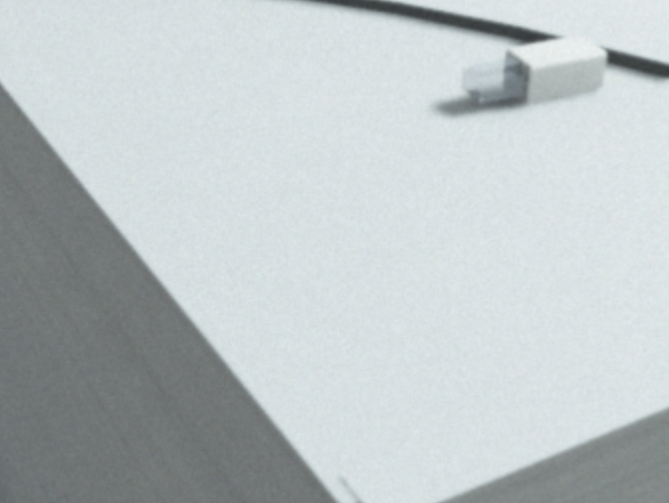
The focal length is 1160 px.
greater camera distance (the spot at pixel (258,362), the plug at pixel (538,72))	The plug at pixel (538,72).
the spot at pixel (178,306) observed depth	26.8 centimetres.
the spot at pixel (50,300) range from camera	39.9 centimetres.
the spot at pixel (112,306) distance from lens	32.3 centimetres.
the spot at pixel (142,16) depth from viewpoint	41.9 centimetres.
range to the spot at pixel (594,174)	31.7 centimetres.
